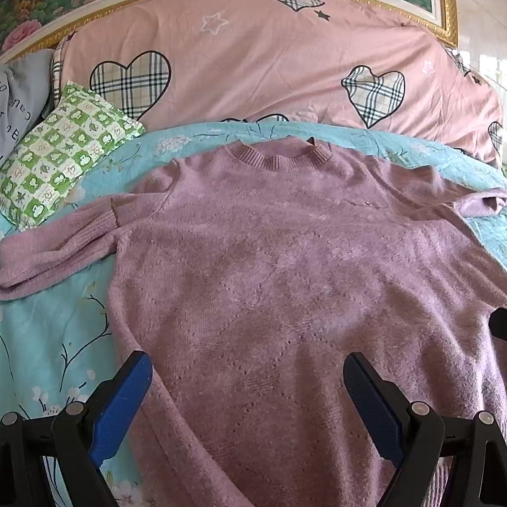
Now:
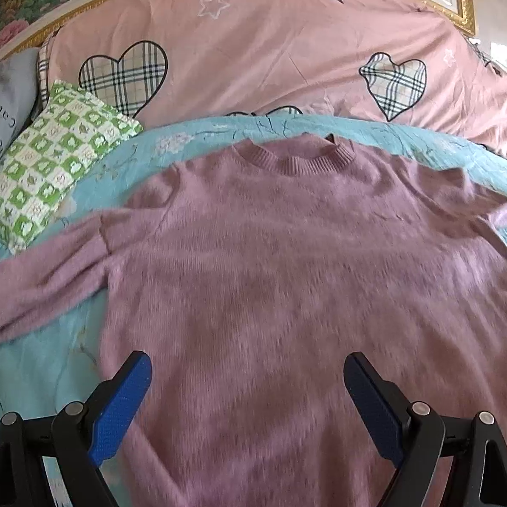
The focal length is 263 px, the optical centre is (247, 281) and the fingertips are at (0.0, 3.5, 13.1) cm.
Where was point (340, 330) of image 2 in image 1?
[310, 280]
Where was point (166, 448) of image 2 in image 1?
[161, 366]
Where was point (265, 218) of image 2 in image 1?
[250, 202]
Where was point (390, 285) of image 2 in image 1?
[355, 250]
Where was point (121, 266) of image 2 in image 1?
[129, 235]
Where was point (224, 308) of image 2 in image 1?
[215, 263]
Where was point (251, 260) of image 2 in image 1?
[238, 230]
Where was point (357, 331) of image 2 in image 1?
[325, 281]
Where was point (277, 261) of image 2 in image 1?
[259, 230]
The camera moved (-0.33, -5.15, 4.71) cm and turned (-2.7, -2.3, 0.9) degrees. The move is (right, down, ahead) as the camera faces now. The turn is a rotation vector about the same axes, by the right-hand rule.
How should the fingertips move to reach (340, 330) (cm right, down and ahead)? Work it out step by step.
Same point in image 1: (310, 280)
Lens distortion: small
With the camera's turn undone = (310, 280) rotated by (2.7, 2.3, -0.9) degrees = (321, 266)
Shift in y = 266 - 330 = -64 px
Pixels from centre = 266 - 281 = -15 px
Depth = (focal length × move down - pixels from centre × move ahead) / shift = (263 × (-5.15) - (-15) × 4.71) / (-64) = (-1354.45 - (-70.65)) / (-64) = -1283.8 / (-64) = 20.1 cm
Right of the camera ≈ 7.5 cm
Down from the camera ≈ 4.0 cm
From the fingertips = (right, down, depth) - fingertips = (7.5, 4.0, 20.1) - (0.0, 3.5, 13.1) = (7.5, 0.5, 7.0) cm
Between the fingers? no
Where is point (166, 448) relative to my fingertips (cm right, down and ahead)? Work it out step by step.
Same point in image 1: (161, 366)
Lens distortion: too large to triangulate
Depth by eye ≈ 13.8 cm
Right of the camera ≈ -5.2 cm
Down from the camera ≈ 10.7 cm
From the fingertips = (right, down, depth) - fingertips = (-5.2, 10.7, 13.8) - (0.0, 3.5, 13.1) = (-5.2, 7.2, 0.7) cm
Between the fingers? no
